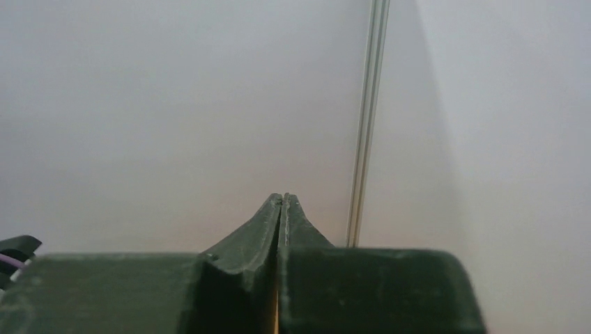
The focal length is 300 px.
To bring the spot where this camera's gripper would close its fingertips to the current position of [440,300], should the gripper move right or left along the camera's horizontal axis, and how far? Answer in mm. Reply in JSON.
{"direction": "right", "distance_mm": 21}

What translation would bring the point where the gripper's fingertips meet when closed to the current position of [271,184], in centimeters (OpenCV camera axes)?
(-5.3, 3.7, 69.3)

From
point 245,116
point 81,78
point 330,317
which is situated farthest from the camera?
point 245,116

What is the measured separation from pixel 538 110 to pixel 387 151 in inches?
14.84

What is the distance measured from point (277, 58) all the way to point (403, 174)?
1.386 feet

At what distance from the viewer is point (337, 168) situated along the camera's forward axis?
89.9 centimetres

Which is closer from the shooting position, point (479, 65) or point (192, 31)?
point (479, 65)

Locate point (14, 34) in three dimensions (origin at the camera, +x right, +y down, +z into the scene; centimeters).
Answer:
(-49.8, -23.4, 53.1)

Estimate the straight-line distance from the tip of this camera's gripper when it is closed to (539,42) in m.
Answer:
0.507

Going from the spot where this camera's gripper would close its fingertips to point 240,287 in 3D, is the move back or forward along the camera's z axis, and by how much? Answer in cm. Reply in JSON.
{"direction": "back", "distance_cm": 9.4}

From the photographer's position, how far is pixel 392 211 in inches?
32.30

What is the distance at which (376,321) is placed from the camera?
0.029 metres

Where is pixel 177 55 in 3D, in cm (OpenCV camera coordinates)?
(-24.5, -23.5, 63.4)

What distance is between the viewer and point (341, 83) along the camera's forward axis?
0.792 m

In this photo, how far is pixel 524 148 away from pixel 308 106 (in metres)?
0.471

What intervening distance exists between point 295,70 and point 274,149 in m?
0.209

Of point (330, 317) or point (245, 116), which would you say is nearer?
point (330, 317)

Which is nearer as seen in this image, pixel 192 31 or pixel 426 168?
pixel 192 31

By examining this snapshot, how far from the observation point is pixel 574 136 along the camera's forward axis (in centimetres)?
41.0

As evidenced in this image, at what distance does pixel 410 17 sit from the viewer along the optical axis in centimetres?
65.9

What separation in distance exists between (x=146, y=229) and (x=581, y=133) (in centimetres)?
87.3

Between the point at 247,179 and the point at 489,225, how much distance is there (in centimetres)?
55.5

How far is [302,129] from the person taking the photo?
807 mm

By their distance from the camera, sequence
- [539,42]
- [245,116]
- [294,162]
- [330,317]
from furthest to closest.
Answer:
[294,162], [245,116], [539,42], [330,317]

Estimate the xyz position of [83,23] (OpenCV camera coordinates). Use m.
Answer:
(-0.394, -0.268, 0.558)

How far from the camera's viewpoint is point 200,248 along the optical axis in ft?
2.765

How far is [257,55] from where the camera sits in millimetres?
691
